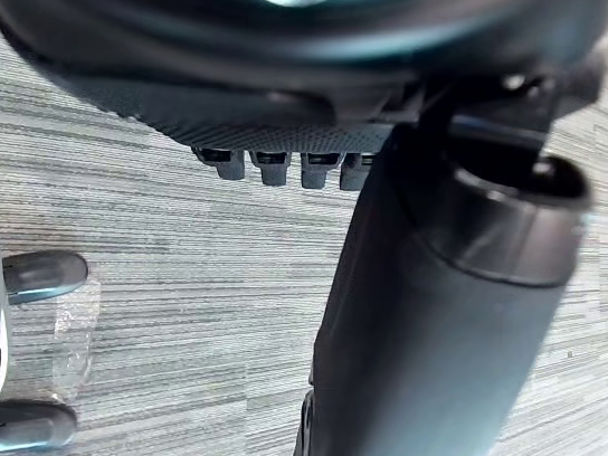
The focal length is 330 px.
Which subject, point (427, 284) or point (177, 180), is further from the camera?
point (177, 180)

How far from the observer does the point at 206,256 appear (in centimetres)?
59.0

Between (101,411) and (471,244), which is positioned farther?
(101,411)

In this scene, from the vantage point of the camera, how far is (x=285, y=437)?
2.143ft

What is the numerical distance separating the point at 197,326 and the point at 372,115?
23.66 inches

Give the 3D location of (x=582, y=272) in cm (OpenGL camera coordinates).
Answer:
(103.9, -16.5, -125.2)

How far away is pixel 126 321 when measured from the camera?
53.2cm

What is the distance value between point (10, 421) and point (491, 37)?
65.7 centimetres

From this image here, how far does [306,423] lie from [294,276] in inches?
23.82

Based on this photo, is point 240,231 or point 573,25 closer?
point 573,25

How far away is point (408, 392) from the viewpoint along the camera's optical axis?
0.162 feet

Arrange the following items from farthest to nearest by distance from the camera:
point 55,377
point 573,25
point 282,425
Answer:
point 282,425, point 55,377, point 573,25

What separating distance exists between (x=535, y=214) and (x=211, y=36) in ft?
0.142

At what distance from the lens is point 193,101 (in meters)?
0.048

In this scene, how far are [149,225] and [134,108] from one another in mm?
547

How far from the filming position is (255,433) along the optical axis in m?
0.625

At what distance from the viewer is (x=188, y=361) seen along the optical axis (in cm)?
57.2

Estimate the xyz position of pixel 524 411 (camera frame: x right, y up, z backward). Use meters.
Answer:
(0.699, -0.583, -1.056)

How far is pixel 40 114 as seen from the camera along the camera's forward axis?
1.587ft

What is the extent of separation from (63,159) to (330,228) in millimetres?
484

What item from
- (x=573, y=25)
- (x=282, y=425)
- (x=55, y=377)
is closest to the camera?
(x=573, y=25)

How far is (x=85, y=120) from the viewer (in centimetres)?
50.9

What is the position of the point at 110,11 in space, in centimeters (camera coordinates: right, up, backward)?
(-2.3, 2.5, -3.9)
